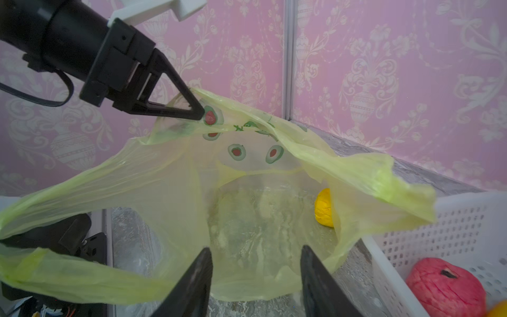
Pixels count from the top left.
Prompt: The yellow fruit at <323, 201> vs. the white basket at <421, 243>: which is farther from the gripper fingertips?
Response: The white basket

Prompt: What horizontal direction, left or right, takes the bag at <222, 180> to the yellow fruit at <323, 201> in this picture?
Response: Right

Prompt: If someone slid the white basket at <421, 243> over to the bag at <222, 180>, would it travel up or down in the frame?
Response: Up

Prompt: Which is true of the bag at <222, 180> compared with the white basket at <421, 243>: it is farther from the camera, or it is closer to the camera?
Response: Farther

